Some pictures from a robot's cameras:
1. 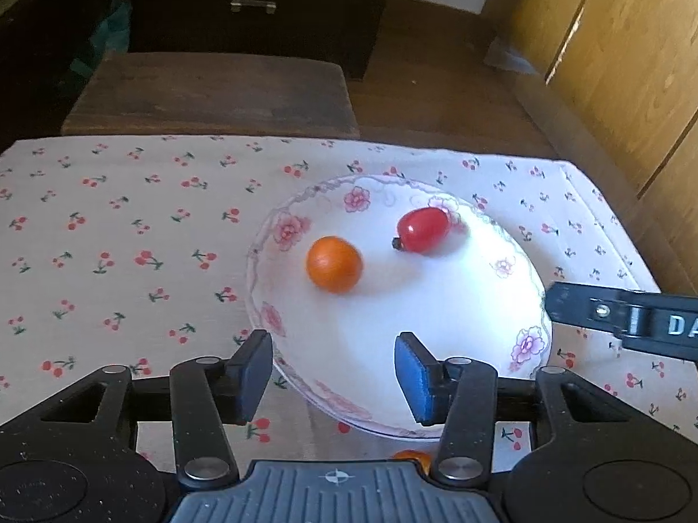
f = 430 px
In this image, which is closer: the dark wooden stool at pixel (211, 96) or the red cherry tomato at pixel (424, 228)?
The closer one is the red cherry tomato.

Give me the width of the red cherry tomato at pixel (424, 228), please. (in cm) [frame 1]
I'd put it at 3.8 centimeters.

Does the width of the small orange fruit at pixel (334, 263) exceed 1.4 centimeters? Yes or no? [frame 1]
Yes.

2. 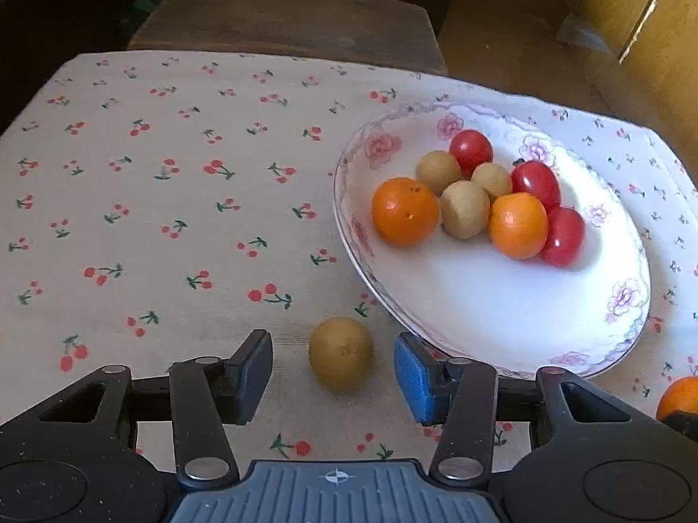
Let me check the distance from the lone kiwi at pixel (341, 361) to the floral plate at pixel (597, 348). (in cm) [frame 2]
It's about 12.5 centimeters.

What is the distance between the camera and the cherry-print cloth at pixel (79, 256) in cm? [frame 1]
About 24.5 centimeters from the camera.

